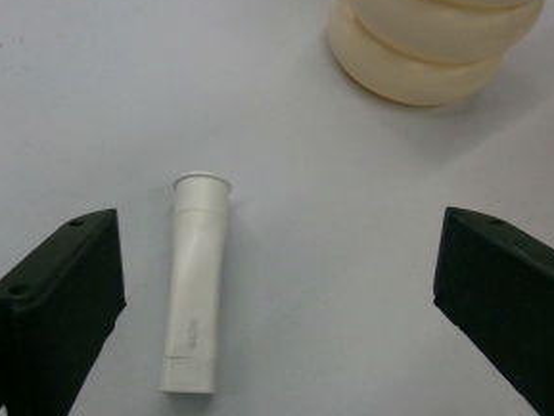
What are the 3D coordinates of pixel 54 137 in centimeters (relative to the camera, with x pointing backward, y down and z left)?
(-21.2, -3.8, 11.8)

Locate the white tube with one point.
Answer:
(194, 284)

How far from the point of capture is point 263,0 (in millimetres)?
282

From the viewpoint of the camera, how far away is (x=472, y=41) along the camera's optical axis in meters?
0.202

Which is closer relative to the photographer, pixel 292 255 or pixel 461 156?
pixel 292 255

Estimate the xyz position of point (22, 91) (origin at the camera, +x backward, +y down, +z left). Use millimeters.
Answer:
(-223, -66, 144)

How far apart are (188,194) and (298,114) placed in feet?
0.301

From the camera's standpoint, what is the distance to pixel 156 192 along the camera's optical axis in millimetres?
205

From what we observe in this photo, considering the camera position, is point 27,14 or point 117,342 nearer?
point 117,342

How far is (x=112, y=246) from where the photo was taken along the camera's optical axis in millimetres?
86

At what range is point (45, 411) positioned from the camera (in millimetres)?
66

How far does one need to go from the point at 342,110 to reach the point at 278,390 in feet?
0.510

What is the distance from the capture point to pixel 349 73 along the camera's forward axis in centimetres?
24.7

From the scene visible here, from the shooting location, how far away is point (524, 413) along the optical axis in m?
0.181

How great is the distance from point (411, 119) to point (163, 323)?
17.8cm

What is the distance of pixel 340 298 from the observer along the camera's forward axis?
19.3 centimetres

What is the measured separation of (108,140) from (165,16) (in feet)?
0.339

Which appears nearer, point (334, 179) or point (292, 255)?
point (292, 255)
